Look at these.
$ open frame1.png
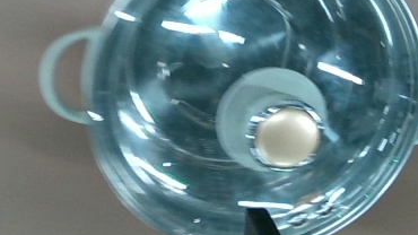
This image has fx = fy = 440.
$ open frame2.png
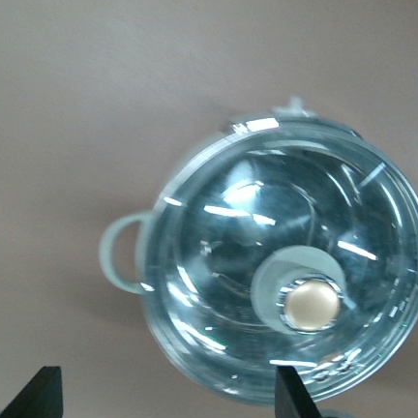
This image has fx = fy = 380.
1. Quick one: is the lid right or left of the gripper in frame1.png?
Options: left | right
right
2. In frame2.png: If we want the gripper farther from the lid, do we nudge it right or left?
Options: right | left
left
